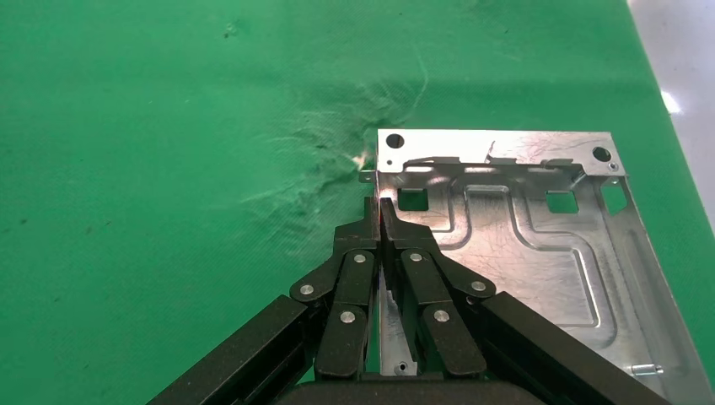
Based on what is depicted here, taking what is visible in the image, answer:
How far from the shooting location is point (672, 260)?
21.1 cm

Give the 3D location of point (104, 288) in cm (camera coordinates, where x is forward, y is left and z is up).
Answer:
(16.9, 11.8, -3.8)

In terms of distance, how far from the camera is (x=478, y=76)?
23.5 cm

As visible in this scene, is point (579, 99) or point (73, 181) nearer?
point (73, 181)

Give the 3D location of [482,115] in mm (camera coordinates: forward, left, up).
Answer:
(226, -76, 56)

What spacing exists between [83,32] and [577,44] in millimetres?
308

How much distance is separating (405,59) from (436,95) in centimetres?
3.1

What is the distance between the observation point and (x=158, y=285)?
17.3 cm

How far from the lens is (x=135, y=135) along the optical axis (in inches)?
7.49

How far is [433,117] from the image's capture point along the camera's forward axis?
0.222 meters

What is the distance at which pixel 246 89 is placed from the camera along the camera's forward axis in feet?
0.686

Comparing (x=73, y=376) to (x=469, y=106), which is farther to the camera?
(x=469, y=106)

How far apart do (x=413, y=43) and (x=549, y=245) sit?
0.495ft

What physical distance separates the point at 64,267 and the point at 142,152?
6.5 centimetres

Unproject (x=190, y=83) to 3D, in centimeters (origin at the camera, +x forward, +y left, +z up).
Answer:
(20.4, 9.5, 6.9)

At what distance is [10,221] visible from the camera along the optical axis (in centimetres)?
16.9

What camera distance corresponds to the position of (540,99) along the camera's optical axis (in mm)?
235

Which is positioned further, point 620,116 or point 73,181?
point 620,116

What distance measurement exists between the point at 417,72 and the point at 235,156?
0.403 feet

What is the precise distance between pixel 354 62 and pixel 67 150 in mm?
161

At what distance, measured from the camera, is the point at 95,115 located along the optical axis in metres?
0.189
